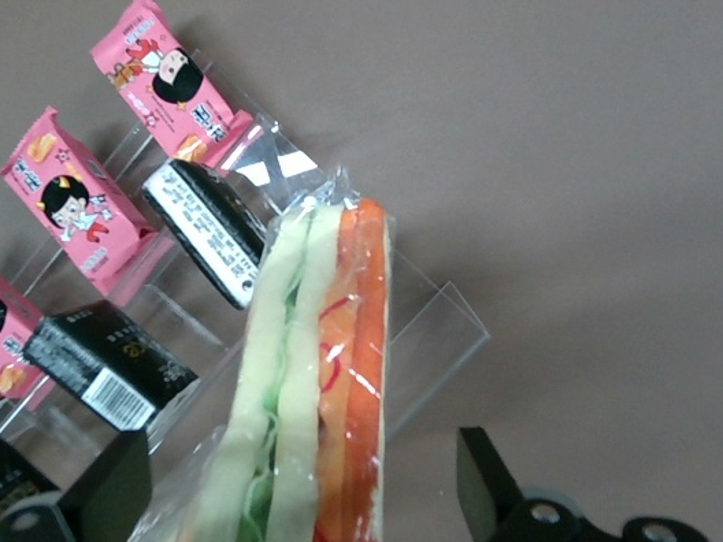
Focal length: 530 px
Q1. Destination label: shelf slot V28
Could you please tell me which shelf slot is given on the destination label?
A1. The destination label gives shelf slot V28.

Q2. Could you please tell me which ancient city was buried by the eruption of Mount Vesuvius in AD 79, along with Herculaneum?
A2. Pompeii was buried by that eruption along with Herculaneum.

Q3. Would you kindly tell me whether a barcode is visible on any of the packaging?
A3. Yes, there are barcodes visible on the packaging.

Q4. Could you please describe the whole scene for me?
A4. A clear plastic divided tray sits on a plain grey-brown surface, holding pink snack packets with cartoon characters and black packages. A sandwich in clear wrapping, with pale and orange layers, lies in front of the tray. Two dark gripper jaws are visible at the bottom of the view.

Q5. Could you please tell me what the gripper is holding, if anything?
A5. The gripper's jaws are open and don't appear to be gripping anything, though a wrapped sandwich lies between them.

Q6. what is distance of the point at column 408, row 237 to the camera
Round it.
A6. 37 cm

Q7. What's the z-distance of the point at column 437, row 450 from the camera? Round it.
A7. 39 cm

